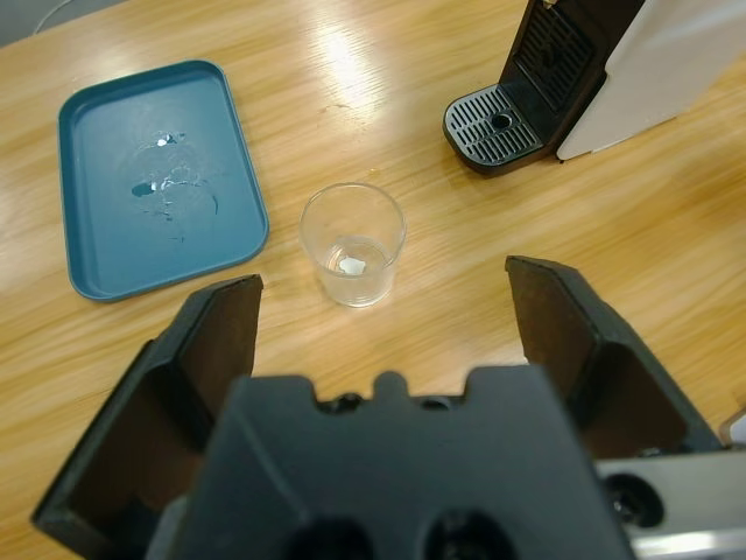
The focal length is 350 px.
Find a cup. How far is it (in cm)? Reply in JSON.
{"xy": [354, 243], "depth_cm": 31.3}
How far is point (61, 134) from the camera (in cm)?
32.7
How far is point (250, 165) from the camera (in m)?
0.326
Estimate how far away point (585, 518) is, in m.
0.040
